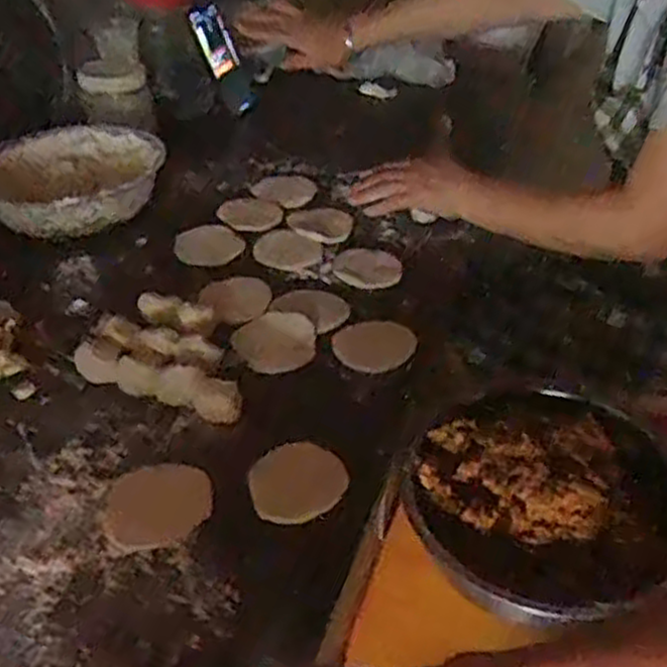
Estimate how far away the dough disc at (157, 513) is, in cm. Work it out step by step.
Edge pixels: (102, 509), (212, 509)
Physical size ~ 8.4 cm
Size in pixels = 212 - 102 = 110 px
Focal length ~ 800 px
Depth = focal length * physical size / size in pixels = 800 * 8.4 / 110 = 61.1 cm
